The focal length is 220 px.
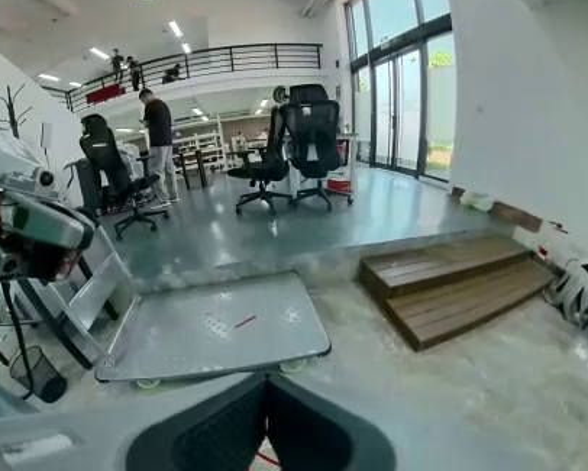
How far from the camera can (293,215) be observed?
2.088 meters

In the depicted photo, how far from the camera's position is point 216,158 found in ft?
21.033

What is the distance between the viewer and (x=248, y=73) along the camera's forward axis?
5.606 metres

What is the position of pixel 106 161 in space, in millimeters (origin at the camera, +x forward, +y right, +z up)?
(1559, -1657, 734)

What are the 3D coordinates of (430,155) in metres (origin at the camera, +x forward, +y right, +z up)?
(3.547, 2.398, 1.443)

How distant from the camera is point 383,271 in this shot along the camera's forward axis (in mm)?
1338

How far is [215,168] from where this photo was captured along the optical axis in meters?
6.311

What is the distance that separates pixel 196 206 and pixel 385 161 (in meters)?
4.102

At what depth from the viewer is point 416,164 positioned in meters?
3.892

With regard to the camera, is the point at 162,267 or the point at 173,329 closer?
the point at 173,329

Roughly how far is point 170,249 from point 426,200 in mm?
2813

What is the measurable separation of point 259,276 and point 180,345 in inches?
25.77

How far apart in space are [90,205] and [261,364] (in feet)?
13.833

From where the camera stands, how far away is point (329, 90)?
599.1cm

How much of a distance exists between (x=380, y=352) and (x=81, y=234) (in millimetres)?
1231

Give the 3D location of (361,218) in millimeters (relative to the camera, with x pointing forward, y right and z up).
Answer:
(1955, 603, 162)

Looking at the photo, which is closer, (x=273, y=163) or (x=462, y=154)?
(x=273, y=163)

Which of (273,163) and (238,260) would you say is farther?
(273,163)

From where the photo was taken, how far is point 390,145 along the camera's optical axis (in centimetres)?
446.8

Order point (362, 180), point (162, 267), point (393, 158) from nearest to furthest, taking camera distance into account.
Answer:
point (162, 267), point (362, 180), point (393, 158)

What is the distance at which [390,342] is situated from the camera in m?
1.060

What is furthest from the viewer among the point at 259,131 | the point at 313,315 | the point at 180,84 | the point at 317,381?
the point at 259,131

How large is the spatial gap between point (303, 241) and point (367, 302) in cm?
60.2
